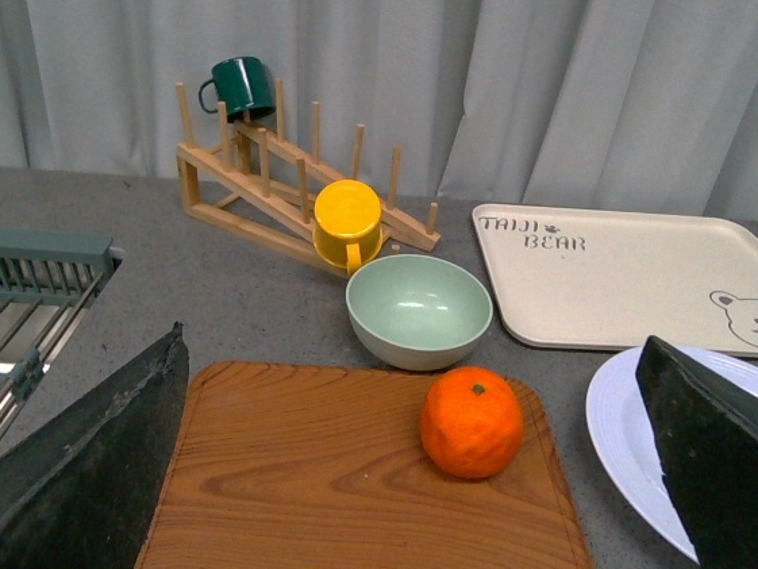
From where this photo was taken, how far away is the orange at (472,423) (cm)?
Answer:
36.7cm, roughly.
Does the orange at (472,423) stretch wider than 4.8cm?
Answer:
yes
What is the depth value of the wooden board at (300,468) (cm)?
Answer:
Close to 40.2cm.
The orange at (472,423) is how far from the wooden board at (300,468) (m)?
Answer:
Roughly 0.133m in a straight line.
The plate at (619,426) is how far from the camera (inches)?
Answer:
I'd say 17.0in.
